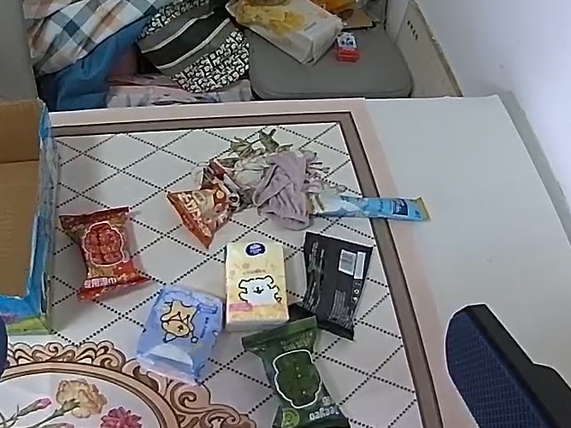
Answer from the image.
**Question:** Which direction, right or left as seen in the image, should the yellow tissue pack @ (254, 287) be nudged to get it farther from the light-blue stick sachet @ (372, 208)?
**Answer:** Left

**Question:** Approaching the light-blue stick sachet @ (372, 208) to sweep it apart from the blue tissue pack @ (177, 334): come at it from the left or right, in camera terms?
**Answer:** Left

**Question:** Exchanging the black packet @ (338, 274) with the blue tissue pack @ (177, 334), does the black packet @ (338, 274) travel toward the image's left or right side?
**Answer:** Left

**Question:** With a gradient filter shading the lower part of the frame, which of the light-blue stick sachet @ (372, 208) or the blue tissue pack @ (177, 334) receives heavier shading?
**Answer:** The blue tissue pack

